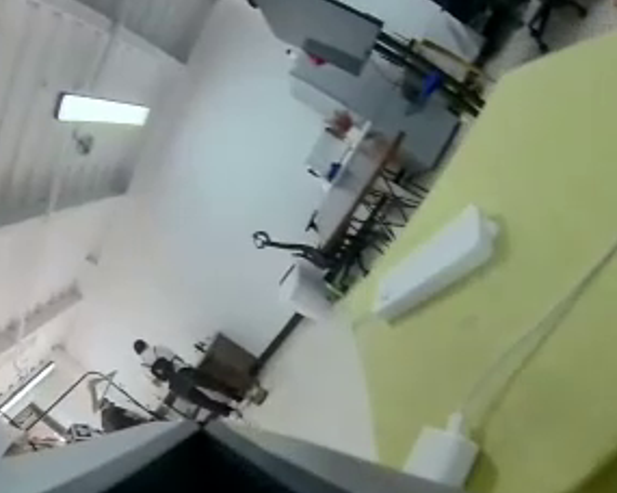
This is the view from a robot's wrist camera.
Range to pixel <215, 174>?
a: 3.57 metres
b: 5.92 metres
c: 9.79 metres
a

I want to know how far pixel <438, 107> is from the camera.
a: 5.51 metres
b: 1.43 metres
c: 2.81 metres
c

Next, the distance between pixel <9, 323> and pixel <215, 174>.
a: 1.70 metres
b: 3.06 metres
b

